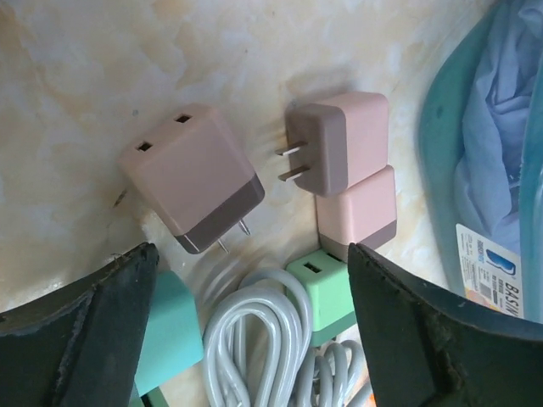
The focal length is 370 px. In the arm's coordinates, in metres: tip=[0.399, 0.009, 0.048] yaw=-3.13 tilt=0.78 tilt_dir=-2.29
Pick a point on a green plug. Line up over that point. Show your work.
Green plug: pixel (322, 292)
Where the gripper would land: (213, 226)
Offset right in the picture ≈ 0.052 m
Offset up in the picture ≈ -0.041 m
Picture right, in the arm's axes = (cos(yaw), sin(yaw)) = (cos(-3.13), sin(-3.13)) = (-1.000, -0.012)
Picture up, in the arm's axes = (-sin(yaw), cos(yaw)) = (0.012, -1.000)
Move = offset right × picture right + offset up × picture up = 0.052 × (-1.000, -0.012) + (-0.041) × (0.012, -1.000) = (-0.052, 0.040) m
New position = tip + move = (0.399, 0.009) + (-0.052, 0.040) = (0.347, 0.049) m
Length of the move = √((-0.052)² + 0.040²) = 0.066 m
Lined up before moving (within 0.02 m)? 0.066 ≥ 0.02, so no
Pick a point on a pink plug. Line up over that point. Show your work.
Pink plug: pixel (191, 176)
Where the gripper would land: (213, 226)
Offset right in the picture ≈ -0.022 m
Offset up in the picture ≈ 0.033 m
Picture right, in the arm's axes = (cos(yaw), sin(yaw)) = (cos(-3.13), sin(-3.13)) = (-1.000, -0.012)
Picture up, in the arm's axes = (-sin(yaw), cos(yaw)) = (0.012, -1.000)
Move = offset right × picture right + offset up × picture up = -0.022 × (-1.000, -0.012) + 0.033 × (0.012, -1.000) = (0.022, -0.033) m
New position = tip + move = (0.399, 0.009) + (0.022, -0.033) = (0.421, -0.024) m
Length of the move = √(0.022² + (-0.033)²) = 0.040 m
Lined up before moving (within 0.02 m)? 0.040 ≥ 0.02, so no
